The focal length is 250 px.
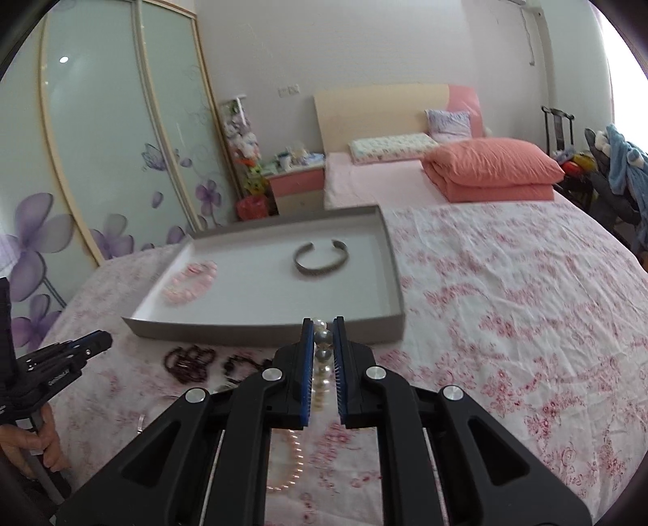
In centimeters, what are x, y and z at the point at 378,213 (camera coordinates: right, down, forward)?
(7.6, -6.8, 33.9)

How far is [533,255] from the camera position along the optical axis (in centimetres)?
23.6

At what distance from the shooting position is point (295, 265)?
12.27 inches

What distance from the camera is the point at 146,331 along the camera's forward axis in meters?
0.235

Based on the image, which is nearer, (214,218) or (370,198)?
(370,198)

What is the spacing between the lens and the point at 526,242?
259 mm

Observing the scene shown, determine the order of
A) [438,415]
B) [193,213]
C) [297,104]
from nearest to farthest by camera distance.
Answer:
[438,415]
[193,213]
[297,104]

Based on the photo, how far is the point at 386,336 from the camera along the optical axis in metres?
0.191

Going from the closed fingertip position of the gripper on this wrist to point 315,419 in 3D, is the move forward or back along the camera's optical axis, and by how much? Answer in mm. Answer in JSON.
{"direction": "forward", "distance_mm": 25}

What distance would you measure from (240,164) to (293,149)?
48.1 centimetres

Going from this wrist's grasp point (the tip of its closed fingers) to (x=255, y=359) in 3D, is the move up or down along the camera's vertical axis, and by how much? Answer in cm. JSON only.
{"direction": "down", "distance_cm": 5.1}

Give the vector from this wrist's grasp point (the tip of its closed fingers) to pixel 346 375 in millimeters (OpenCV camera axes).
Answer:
(7, 2, -50)

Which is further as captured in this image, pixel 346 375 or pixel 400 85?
pixel 400 85

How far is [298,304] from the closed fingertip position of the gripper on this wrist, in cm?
12.9

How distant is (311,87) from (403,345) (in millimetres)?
2168

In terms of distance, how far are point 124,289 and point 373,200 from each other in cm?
106.2

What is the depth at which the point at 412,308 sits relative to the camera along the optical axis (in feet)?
0.730

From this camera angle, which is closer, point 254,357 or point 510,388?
point 510,388

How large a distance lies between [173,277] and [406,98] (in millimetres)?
2124

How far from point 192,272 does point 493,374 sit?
0.382 meters

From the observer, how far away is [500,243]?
0.268 metres

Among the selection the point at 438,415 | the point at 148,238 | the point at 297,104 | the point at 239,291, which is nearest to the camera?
the point at 438,415

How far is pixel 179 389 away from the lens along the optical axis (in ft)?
0.610

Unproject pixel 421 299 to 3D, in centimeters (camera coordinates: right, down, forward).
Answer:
(9.5, 3.6, 22.9)

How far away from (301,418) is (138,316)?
31.1 centimetres

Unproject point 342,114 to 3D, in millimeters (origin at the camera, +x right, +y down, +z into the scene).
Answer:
(152, -1216, 1789)

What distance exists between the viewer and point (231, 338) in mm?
210
